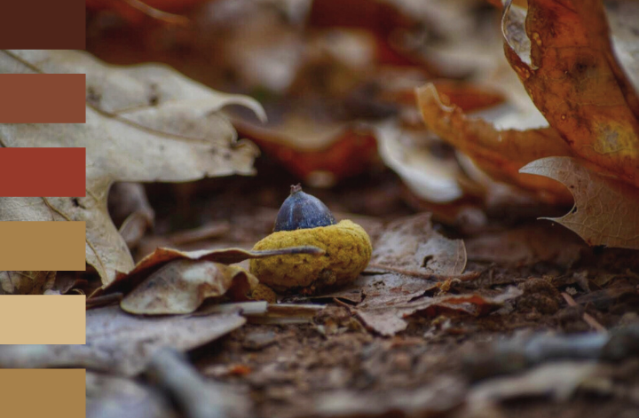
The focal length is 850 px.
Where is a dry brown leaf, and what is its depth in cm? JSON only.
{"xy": [200, 255], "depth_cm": 15.2}
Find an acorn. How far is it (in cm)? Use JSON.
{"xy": [316, 233], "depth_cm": 16.6}
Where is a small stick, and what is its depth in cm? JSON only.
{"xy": [425, 274], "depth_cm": 17.3}
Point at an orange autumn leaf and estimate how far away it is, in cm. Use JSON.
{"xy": [494, 144], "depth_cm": 19.7}
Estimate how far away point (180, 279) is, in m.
0.150
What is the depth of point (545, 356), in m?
0.121
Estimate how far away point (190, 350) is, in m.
0.139
